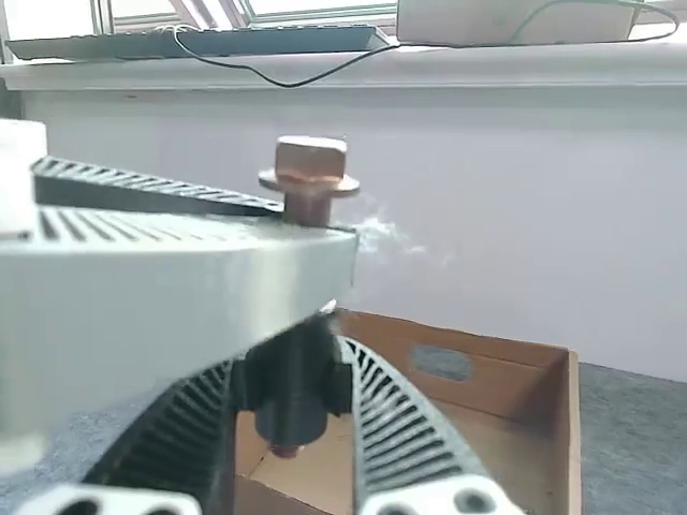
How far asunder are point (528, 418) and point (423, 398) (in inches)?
12.01

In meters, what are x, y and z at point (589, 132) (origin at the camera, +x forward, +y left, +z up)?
(0.395, -0.193, 0.102)

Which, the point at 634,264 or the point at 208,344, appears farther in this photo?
the point at 634,264

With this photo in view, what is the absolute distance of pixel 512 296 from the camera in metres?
0.47

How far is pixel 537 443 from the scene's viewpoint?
340 mm

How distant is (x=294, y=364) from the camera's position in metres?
0.11

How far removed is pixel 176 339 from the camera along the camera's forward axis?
0.206 ft

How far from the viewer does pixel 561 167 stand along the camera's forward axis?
1.357 ft

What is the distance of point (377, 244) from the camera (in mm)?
518

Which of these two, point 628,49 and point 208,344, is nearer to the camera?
point 208,344

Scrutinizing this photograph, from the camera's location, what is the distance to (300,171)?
94 millimetres

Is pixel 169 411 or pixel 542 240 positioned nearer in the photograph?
pixel 169 411

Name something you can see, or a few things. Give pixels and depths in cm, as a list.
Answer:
- black sleeve (284, 387): 11.2 cm

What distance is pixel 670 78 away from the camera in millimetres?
343

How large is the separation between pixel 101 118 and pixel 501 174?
509mm

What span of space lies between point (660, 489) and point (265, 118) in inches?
18.49

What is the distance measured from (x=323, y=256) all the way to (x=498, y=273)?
40.3cm

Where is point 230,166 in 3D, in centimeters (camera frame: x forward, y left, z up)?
(56.7, 14.3, 10.7)
